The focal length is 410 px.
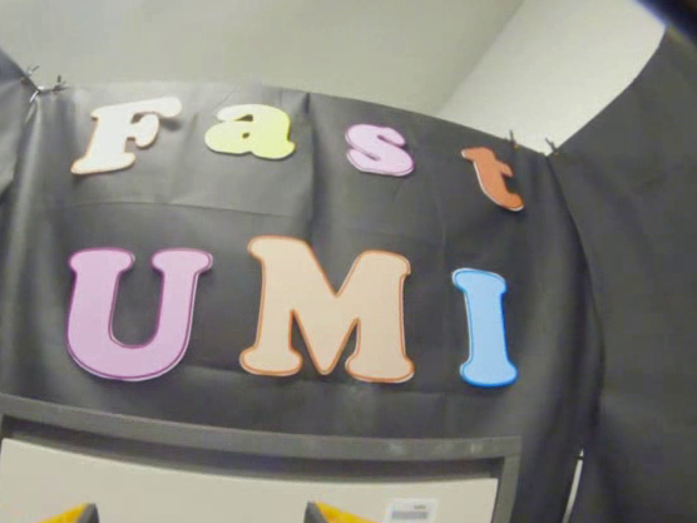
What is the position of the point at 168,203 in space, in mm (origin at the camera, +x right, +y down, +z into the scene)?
(-368, -153, 809)

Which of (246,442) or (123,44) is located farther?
(123,44)

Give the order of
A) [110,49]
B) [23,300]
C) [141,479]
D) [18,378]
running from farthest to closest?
1. [110,49]
2. [23,300]
3. [18,378]
4. [141,479]

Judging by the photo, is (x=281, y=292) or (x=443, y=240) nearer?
(x=281, y=292)

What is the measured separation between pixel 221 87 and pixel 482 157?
2.618ft

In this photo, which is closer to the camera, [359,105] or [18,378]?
[18,378]

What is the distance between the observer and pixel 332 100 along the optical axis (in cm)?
115.5

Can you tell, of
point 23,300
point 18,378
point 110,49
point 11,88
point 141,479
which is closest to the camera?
point 141,479

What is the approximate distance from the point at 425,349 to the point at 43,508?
723mm

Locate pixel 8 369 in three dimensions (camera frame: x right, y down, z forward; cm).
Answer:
(-64.3, 21.6, 56.1)

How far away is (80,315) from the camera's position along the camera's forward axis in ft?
2.174

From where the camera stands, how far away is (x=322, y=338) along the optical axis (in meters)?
0.736

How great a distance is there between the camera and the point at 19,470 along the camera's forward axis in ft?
0.524

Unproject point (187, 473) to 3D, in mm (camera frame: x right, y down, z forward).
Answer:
(-87, 140, 193)

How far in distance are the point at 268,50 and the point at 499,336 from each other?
198.9cm

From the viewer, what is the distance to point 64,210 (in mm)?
751

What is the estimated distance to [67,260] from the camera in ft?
2.303

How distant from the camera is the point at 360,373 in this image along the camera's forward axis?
72.8 centimetres

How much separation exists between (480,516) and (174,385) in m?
0.590

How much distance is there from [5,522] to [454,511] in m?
0.302

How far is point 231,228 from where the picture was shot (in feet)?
2.647

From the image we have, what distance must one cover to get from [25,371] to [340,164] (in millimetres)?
878

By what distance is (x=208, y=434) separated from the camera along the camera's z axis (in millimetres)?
205
